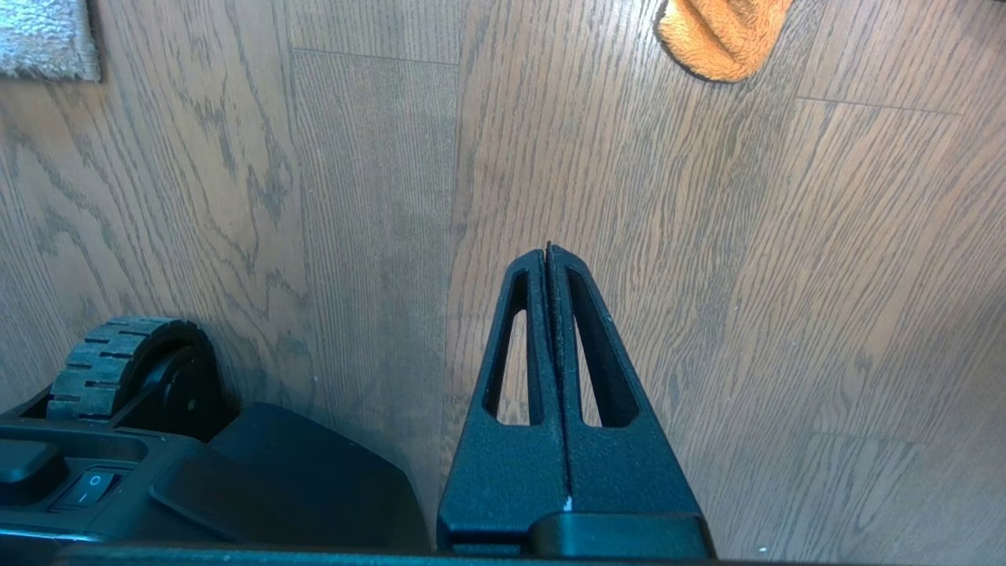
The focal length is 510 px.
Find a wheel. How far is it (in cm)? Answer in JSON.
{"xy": [120, 350], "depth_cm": 39.6}
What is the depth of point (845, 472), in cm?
54.2
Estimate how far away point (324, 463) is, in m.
0.448
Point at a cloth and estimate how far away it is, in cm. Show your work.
Location: (717, 32)
Edges: (664, 40), (776, 40)
Span in pixels = 776 - 664 = 112 px
Real span ≈ 7.0 cm
Distance = focal length * real span / span in pixels = 510 * 7.0 / 112 = 31.9 cm
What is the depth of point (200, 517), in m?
0.297
